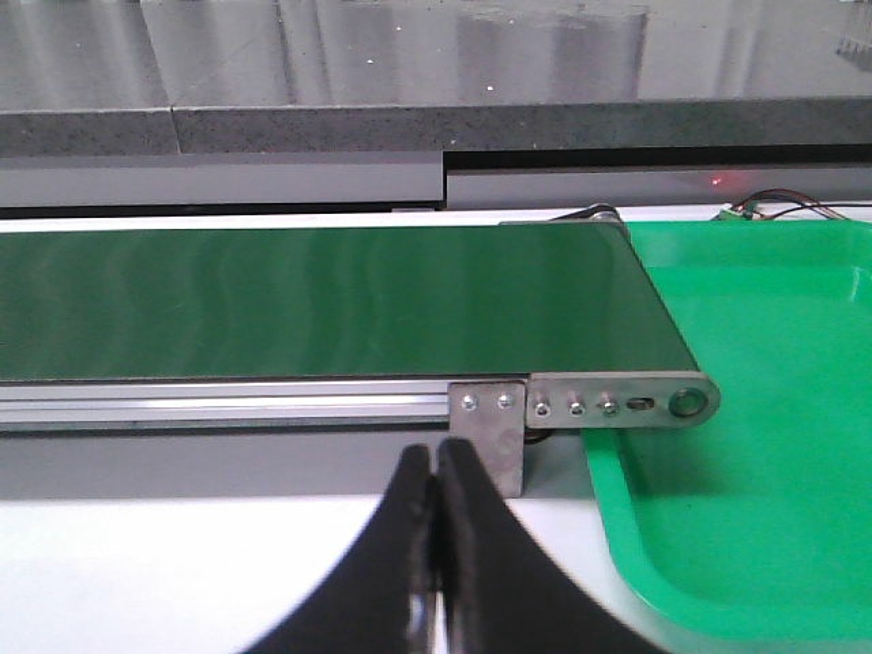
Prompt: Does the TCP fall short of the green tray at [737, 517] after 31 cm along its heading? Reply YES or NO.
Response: NO

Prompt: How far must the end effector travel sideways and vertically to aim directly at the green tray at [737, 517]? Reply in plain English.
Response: Translate 13.4 cm right and 12.3 cm down.

